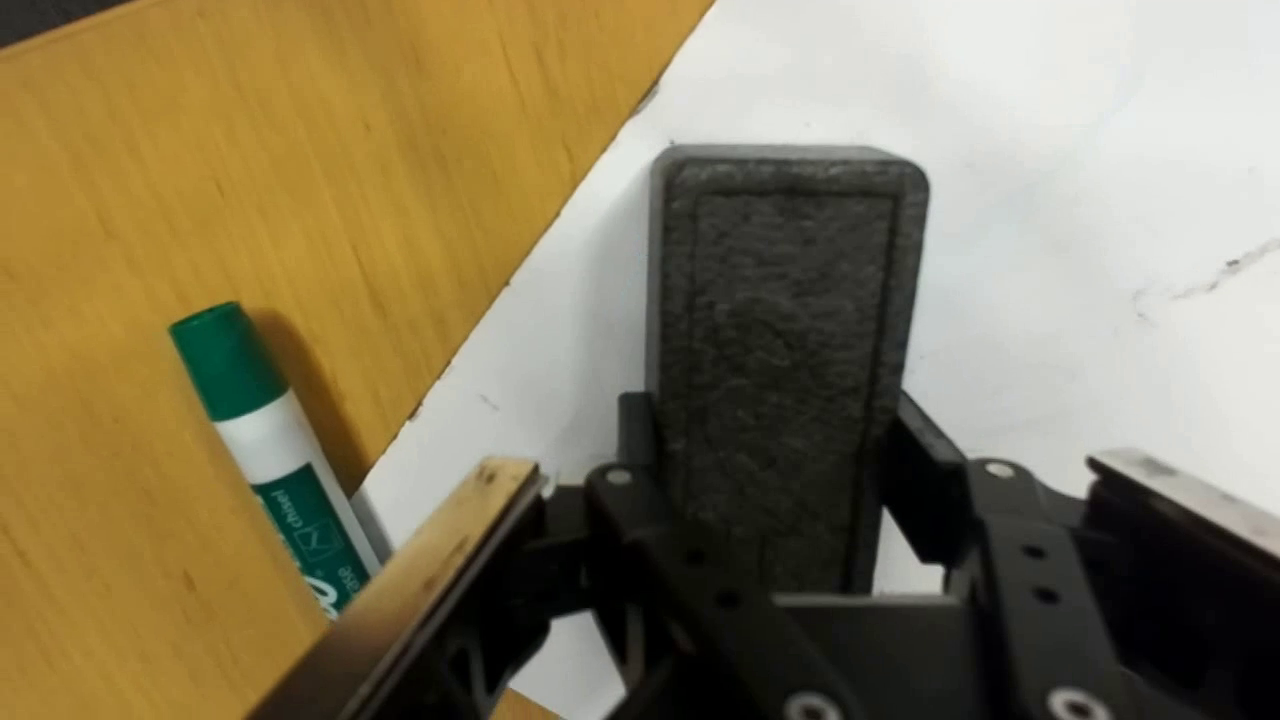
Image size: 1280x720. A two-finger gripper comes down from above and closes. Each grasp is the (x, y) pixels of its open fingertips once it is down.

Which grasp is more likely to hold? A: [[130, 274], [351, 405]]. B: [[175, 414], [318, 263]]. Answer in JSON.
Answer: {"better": "B", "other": "slips"}

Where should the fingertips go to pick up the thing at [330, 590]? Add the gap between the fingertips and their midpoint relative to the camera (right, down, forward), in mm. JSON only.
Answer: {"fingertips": [[179, 287], [374, 582]], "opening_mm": 90, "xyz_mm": [-90, 21, 186]}

